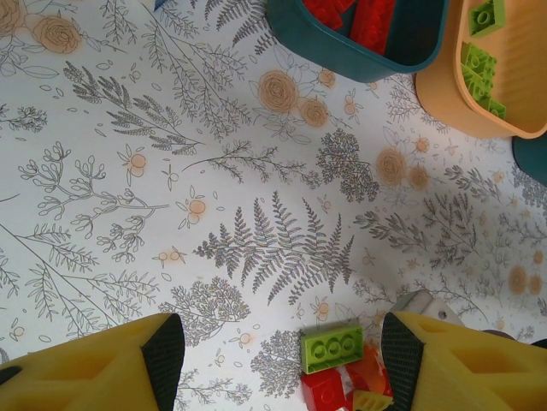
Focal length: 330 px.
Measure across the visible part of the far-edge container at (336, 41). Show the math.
Real size ≈ 14.8 cm
Edge pixels: (279, 41), (442, 41)
Size in the image = 442 - 279 = 163 px
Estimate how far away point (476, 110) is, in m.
0.321
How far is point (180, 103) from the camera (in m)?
0.272
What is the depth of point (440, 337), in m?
0.072
